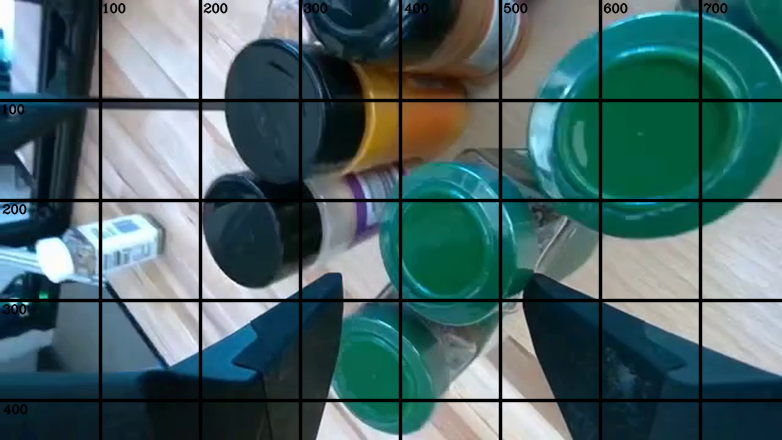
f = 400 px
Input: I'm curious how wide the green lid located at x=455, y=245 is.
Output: It's about 0.039 m across.
